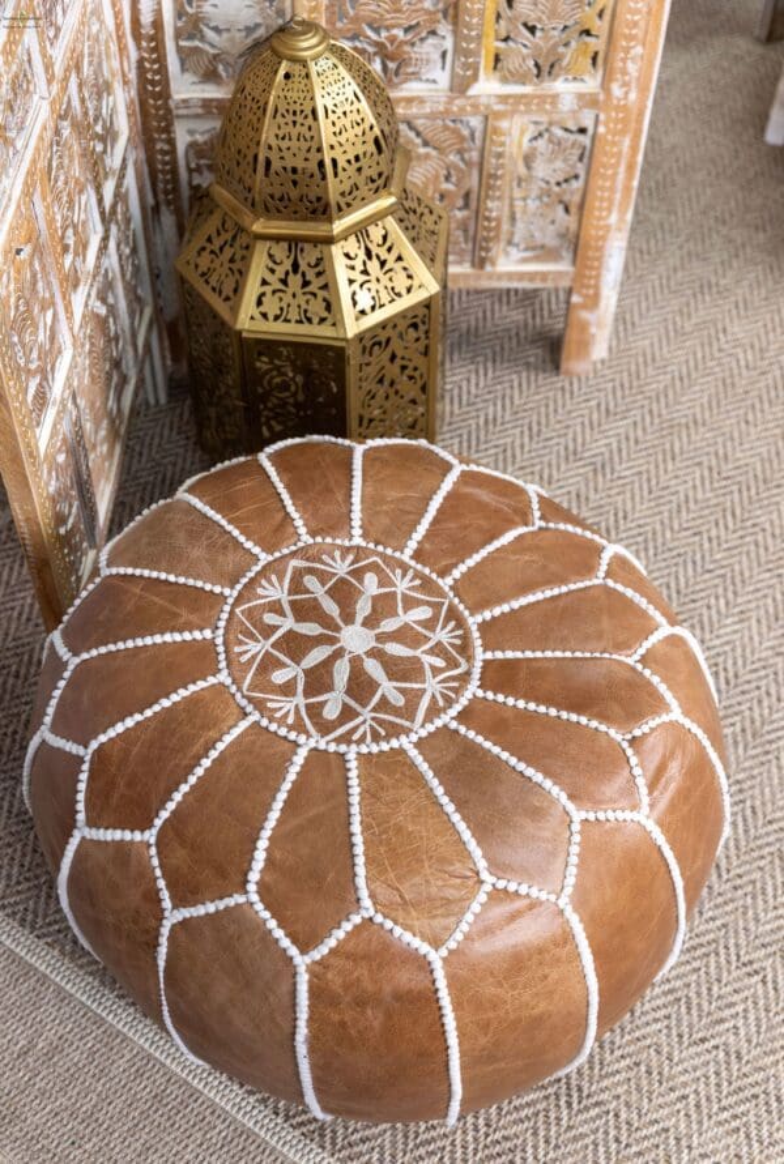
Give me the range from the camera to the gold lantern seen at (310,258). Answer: 173.9 cm
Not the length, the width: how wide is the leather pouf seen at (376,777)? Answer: 50.0 cm
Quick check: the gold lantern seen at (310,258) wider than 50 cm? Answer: No
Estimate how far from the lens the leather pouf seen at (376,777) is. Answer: 145.2 cm
